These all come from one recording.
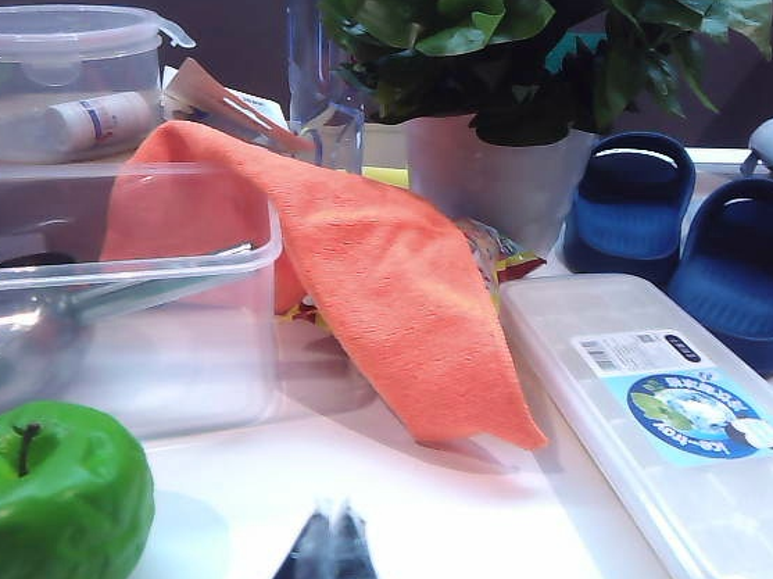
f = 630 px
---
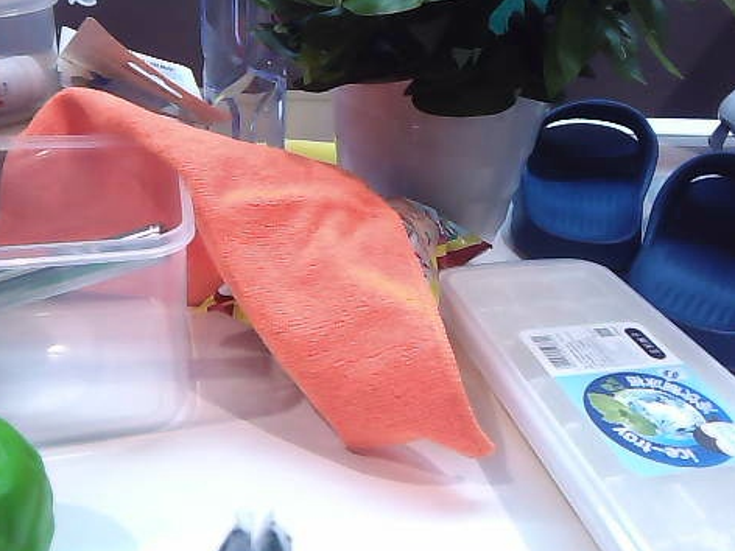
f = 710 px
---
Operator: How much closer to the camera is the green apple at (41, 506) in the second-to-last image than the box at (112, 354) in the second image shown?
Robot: 108 mm
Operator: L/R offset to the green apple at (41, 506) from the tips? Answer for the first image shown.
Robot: left 105 mm
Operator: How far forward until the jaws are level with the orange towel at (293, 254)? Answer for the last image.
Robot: 227 mm
